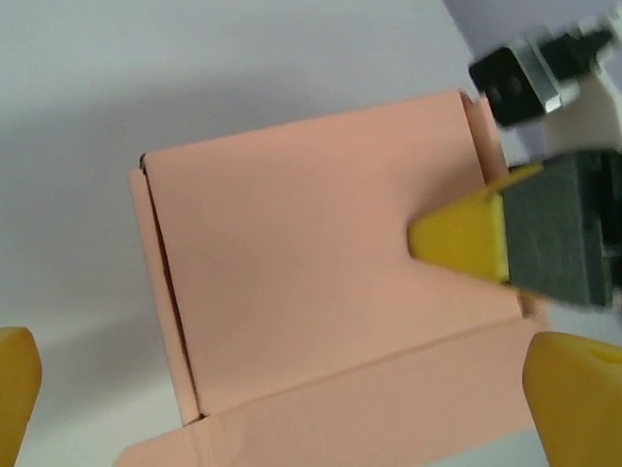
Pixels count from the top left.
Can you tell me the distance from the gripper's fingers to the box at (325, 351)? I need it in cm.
Approx. 8.3 cm
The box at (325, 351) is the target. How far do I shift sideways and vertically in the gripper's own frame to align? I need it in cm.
Right: 1.3 cm / down: 5.9 cm
